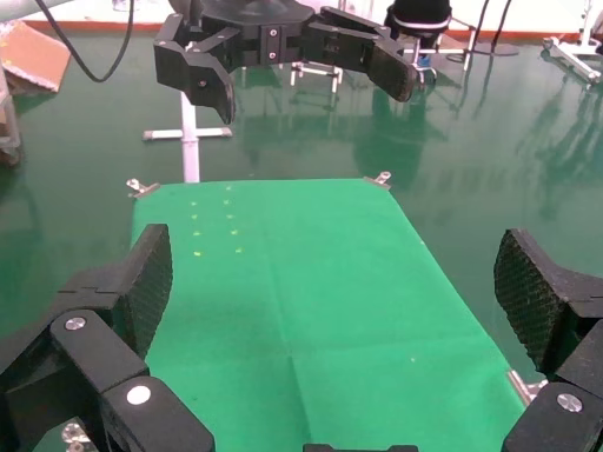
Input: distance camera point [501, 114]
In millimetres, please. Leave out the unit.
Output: 3316
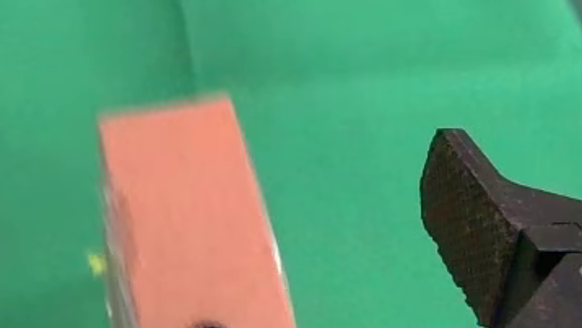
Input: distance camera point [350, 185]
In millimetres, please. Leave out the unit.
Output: 550
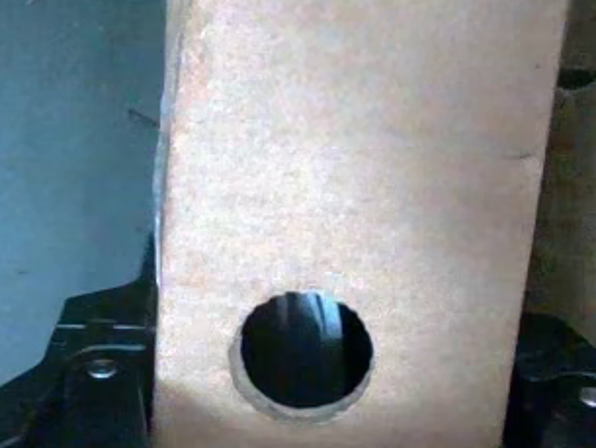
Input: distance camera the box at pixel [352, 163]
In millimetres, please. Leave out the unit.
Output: 119
